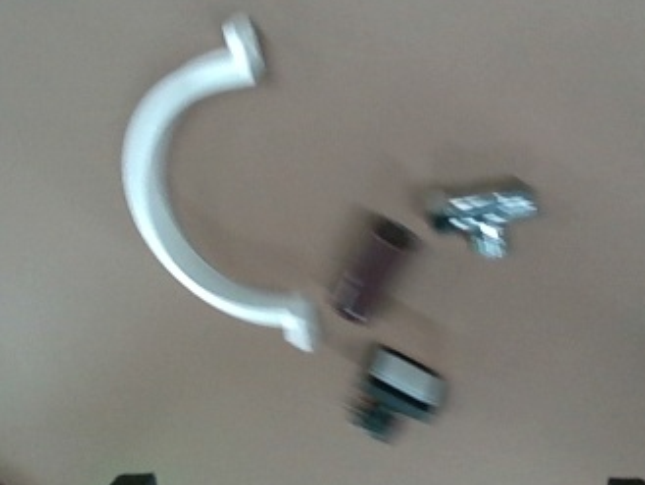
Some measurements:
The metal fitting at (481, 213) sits 16.8 inches from the camera.
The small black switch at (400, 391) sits 18.8 inches from the camera.
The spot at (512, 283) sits 18.0 inches from the camera.
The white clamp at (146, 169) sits 18.6 inches from the camera.
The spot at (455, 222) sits 17.1 inches from the camera.
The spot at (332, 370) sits 20.5 inches from the camera.
